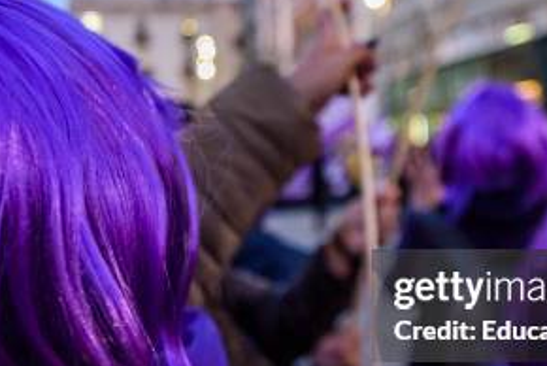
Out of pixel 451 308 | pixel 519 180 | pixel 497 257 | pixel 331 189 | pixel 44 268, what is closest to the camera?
pixel 44 268

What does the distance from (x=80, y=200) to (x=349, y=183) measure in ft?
49.3

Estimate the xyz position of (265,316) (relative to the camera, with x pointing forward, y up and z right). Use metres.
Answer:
(2.03, -0.31, -0.02)

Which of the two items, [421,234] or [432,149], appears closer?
[421,234]

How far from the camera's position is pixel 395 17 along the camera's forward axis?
32085mm

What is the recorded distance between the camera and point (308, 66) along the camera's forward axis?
5.05ft

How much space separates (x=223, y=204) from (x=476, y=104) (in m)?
1.46

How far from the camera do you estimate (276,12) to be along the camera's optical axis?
4235 cm

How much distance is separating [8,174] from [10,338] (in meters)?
0.11

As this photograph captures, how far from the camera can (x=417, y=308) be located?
1.01 metres

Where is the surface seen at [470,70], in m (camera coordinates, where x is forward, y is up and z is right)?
(21.94, 2.82, 4.94)

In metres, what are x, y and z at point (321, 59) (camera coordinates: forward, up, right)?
(1.53, 0.22, 0.08)

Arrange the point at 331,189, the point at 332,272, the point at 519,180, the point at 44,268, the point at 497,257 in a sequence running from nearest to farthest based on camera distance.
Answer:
the point at 44,268 → the point at 497,257 → the point at 332,272 → the point at 519,180 → the point at 331,189

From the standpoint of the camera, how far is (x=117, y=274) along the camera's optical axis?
61 cm

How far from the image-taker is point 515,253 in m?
1.19

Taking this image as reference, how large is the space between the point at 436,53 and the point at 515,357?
757 millimetres

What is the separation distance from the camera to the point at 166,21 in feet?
199

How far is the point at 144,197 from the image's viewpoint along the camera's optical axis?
0.63 metres

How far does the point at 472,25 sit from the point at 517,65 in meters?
9.54

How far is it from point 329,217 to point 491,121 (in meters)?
14.8

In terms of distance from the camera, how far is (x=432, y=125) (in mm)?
24520

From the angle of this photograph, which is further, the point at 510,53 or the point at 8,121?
the point at 510,53
